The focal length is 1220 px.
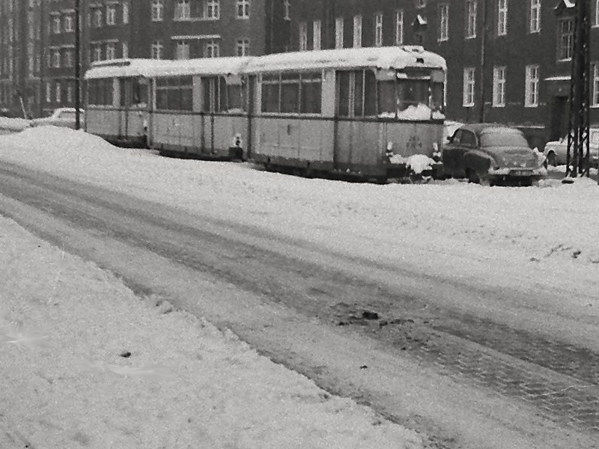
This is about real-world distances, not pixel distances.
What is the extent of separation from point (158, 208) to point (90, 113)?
3302cm

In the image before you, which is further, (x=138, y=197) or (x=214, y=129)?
(x=214, y=129)

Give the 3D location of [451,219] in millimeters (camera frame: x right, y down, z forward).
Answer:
(2607, -85, 20952)

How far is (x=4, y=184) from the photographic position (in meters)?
28.9

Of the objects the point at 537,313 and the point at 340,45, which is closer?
the point at 537,313

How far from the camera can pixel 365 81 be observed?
3179 cm

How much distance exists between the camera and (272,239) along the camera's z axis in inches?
721

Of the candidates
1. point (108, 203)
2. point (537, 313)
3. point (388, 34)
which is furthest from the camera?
point (388, 34)

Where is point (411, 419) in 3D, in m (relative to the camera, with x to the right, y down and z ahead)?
(0.70, 1.22, 7.60)

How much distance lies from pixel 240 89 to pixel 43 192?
13916 millimetres

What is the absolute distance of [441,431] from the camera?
7322 millimetres

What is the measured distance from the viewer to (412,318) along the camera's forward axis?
37.5ft

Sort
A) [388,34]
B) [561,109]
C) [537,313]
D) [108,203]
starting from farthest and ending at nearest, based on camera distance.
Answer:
[388,34] → [561,109] → [108,203] → [537,313]

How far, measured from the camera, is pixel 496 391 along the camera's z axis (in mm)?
8406

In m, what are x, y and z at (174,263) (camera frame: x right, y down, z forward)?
(-1.56, 0.49, 15.37)

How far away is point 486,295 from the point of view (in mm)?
12844

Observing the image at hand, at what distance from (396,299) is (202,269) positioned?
10.4ft

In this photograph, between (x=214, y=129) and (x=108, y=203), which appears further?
(x=214, y=129)

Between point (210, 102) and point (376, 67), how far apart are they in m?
11.9

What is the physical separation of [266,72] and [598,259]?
2247 cm

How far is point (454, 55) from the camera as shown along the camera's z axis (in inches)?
2453

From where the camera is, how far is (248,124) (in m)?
38.9

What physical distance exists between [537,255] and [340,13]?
5957cm
